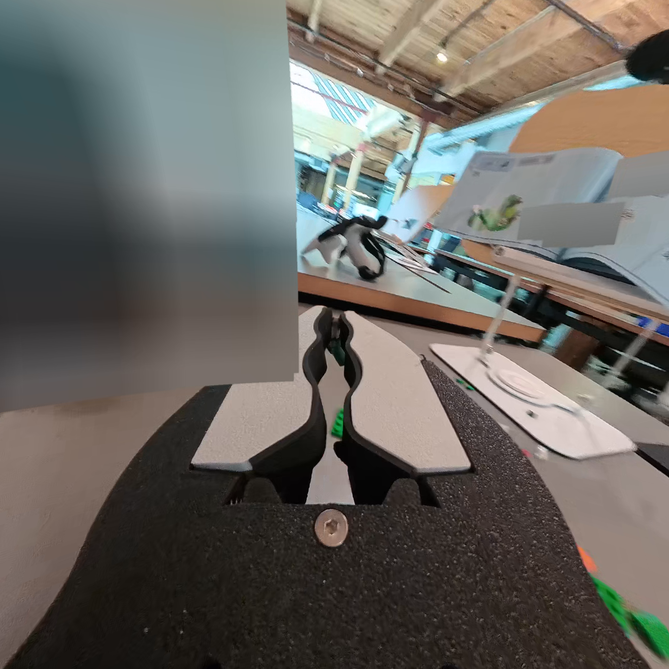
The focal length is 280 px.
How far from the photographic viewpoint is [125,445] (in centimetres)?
17.0

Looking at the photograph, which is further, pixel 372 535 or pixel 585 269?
pixel 585 269

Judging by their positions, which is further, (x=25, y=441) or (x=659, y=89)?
(x=659, y=89)

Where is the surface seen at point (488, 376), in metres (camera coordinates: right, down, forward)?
(0.222, 0.061, 0.404)

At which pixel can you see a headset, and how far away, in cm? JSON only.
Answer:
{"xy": [354, 246], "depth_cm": 57.0}

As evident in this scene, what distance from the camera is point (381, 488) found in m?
0.071

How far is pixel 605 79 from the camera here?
112.90 inches

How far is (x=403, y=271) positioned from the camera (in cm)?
82.8

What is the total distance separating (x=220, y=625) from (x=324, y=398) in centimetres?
22.6

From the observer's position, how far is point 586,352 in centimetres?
230.9

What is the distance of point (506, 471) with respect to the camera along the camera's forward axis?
62mm

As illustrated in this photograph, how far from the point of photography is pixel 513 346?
23.22 inches

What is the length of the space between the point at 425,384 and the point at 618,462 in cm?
37.4

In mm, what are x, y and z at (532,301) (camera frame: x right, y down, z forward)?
(1248, -207, 1766)

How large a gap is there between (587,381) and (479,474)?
0.635 m

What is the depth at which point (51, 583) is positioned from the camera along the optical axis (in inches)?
4.38

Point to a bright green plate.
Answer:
[337, 423]

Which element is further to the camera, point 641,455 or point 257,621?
point 641,455

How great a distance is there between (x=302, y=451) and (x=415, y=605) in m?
0.036
